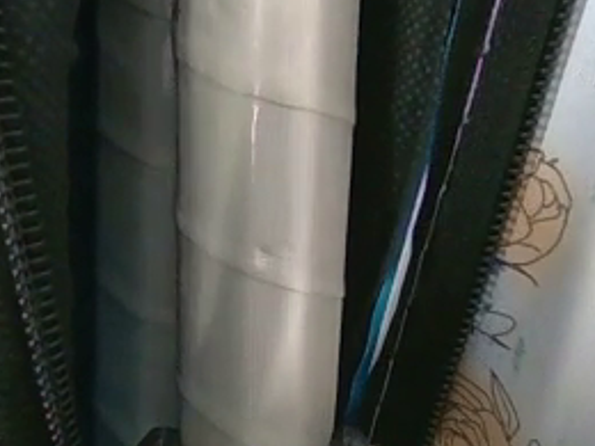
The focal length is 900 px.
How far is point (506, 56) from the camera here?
120 millimetres

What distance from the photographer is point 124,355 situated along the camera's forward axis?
0.448 feet

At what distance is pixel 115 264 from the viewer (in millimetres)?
134

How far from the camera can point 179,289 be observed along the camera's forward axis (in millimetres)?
130

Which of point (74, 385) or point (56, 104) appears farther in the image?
point (74, 385)

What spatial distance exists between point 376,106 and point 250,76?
0.02 metres

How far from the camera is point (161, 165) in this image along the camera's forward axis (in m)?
0.13

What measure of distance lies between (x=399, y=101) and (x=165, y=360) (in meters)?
0.05

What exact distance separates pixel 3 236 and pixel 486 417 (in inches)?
2.92

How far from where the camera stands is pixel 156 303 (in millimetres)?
132

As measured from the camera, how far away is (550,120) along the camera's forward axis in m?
0.12

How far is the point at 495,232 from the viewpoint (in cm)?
12.8

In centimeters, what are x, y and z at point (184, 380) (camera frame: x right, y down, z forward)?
(-1.7, 2.4, 13.2)

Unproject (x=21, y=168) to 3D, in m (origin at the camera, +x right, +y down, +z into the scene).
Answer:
(-0.032, -0.006, 0.103)

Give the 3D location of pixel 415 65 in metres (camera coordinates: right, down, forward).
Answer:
(0.016, -0.021, 0.124)

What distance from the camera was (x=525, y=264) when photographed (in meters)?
0.12

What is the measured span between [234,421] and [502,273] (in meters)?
0.04
